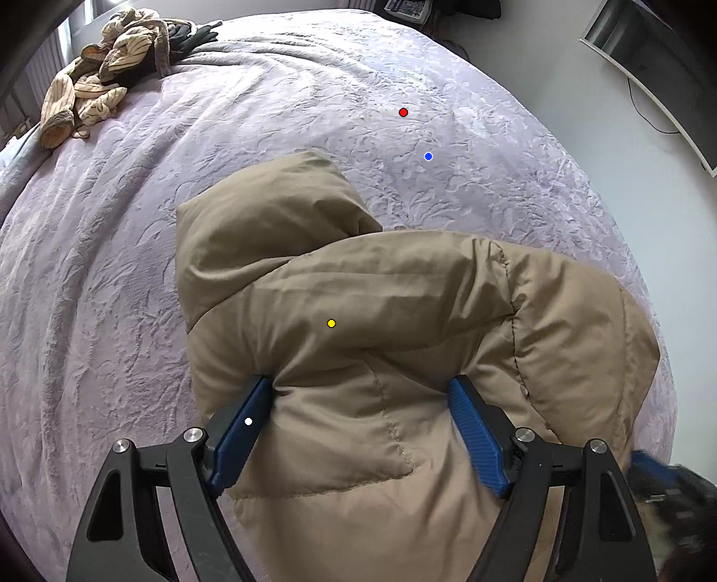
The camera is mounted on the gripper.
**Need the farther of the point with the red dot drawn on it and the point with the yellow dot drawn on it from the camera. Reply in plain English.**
The point with the red dot drawn on it, it's more distant.

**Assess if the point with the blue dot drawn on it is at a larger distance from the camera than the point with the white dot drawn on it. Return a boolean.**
true

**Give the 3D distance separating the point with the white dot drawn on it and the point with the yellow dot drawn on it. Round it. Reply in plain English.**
Around 5 centimetres.

